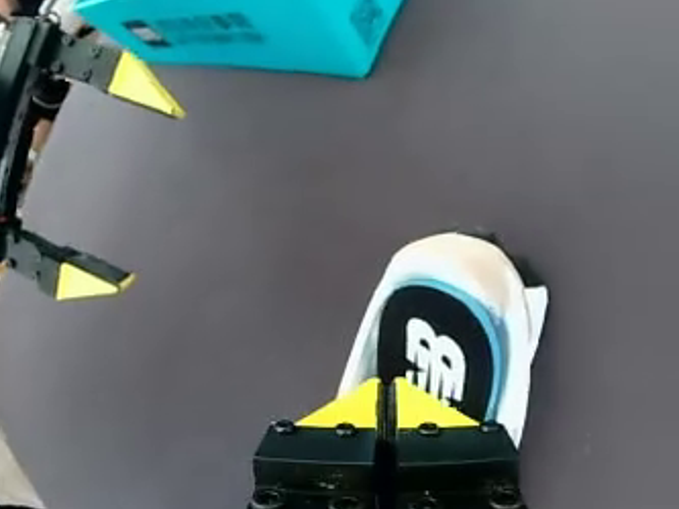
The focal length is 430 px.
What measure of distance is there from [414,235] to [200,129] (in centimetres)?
25.9

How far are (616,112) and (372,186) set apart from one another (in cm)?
19.2

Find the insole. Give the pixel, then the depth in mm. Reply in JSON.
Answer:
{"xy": [441, 345], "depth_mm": 178}

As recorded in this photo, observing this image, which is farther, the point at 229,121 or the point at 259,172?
the point at 229,121

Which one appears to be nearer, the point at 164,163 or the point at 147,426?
the point at 147,426

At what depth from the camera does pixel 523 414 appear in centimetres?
17.6

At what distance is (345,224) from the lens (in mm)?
321

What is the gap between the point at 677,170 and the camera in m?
0.221

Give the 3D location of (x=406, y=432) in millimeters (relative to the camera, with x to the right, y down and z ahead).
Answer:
(13, 38, 86)

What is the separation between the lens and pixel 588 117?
10.08 inches

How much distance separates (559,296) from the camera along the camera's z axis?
0.246m

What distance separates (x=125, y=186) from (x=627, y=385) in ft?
1.696

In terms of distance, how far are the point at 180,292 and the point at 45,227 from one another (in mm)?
344

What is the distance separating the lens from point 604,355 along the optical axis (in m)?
0.226

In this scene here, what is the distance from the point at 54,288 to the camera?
18.8cm

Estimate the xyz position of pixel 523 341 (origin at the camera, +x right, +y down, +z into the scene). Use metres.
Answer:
(0.079, 0.039, 0.174)

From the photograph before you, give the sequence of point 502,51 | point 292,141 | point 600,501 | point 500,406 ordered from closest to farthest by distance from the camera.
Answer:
point 500,406 → point 600,501 → point 502,51 → point 292,141

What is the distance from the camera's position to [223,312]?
0.354m
